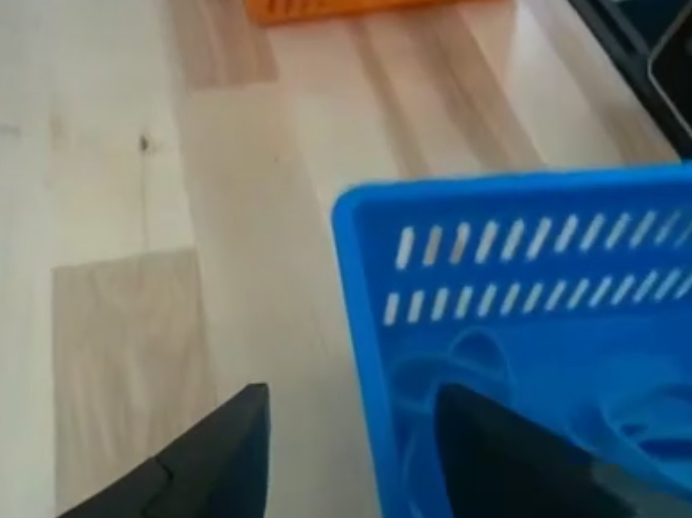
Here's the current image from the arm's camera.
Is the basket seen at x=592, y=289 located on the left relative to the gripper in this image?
Nope.
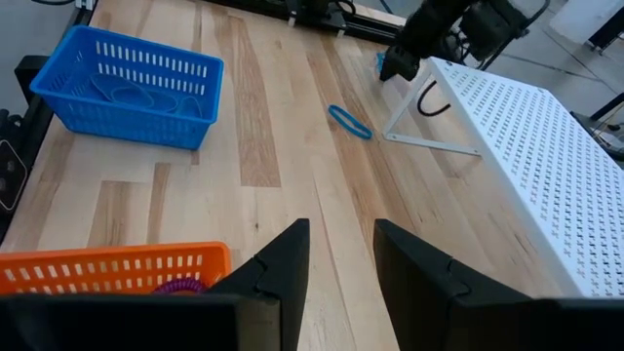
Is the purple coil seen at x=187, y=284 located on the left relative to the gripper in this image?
Yep.
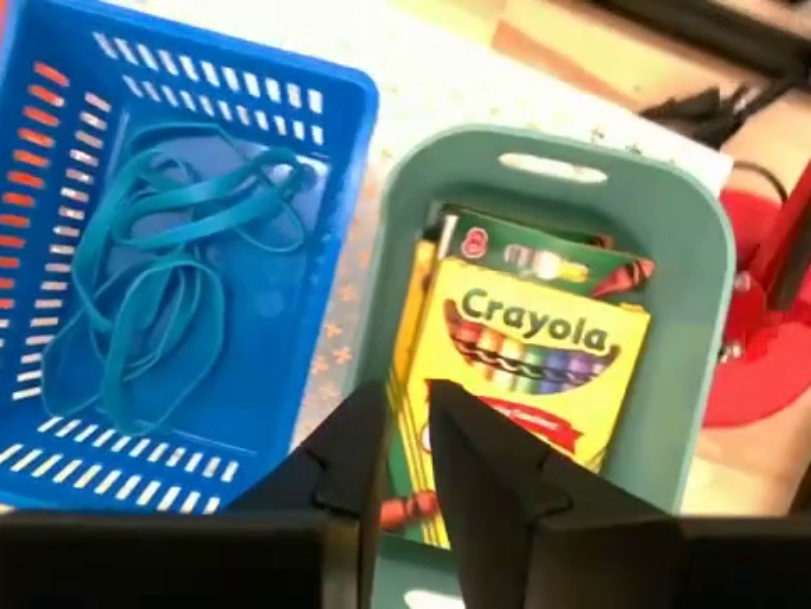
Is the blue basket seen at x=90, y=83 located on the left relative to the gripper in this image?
Yep.
